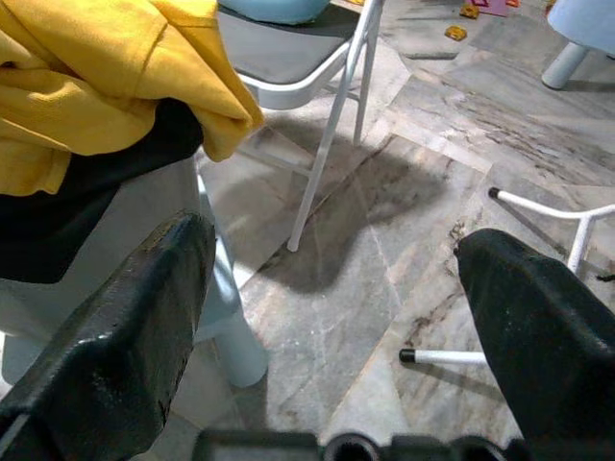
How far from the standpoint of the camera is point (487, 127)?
1.195 m

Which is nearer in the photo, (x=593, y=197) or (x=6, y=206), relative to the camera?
(x=6, y=206)

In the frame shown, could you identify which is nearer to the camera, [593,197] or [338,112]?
[338,112]

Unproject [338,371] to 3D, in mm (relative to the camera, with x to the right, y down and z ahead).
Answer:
(60, 275, 753)

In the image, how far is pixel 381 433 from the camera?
69.8cm

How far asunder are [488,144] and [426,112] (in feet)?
0.690

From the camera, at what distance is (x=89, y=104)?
202 mm

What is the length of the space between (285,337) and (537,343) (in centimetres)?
74.2

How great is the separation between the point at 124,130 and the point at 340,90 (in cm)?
56.1

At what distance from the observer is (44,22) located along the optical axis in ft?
0.618

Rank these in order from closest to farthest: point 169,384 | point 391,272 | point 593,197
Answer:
point 169,384, point 391,272, point 593,197

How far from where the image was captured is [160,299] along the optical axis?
0.223 feet

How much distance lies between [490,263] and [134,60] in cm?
20.0

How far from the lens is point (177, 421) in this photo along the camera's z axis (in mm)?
685

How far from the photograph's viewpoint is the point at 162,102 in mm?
238

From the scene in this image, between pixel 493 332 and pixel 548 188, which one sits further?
pixel 548 188

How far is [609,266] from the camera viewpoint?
0.933 meters

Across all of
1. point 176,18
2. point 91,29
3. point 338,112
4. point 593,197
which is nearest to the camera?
point 91,29

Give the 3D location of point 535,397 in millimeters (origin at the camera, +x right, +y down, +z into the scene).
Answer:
(42, 31, 72)

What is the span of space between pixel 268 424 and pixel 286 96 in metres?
0.559

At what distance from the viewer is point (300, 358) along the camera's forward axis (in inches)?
29.95

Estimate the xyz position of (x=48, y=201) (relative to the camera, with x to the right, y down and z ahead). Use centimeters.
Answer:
(-14.2, -1.6, 21.2)

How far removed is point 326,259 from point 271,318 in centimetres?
18.4
